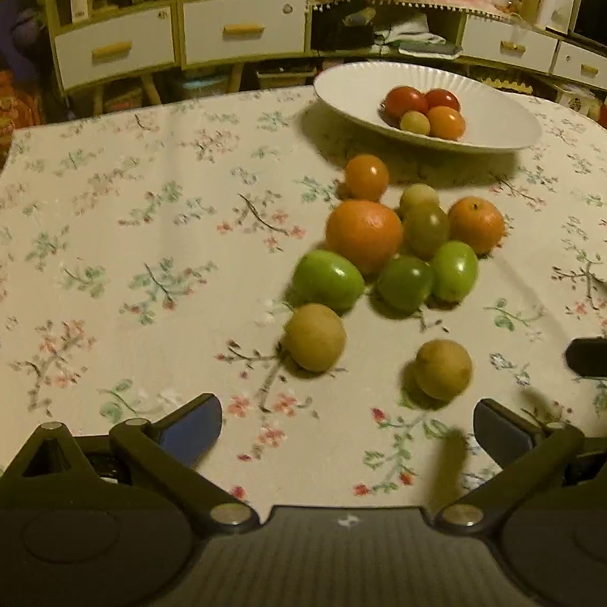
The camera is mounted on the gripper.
Prompt: I need the width of the small yellow fruit at column 314, row 332.
Response: approximately 1.0 in

Prompt: Length of the straight line joining the white plate at column 355, row 89 and the orange fruit at column 364, row 230?
Response: approximately 8.9 in

Prompt: How wide must the gripper open to fit around the orange fruit at column 364, row 230?
Response: approximately 1.5 in

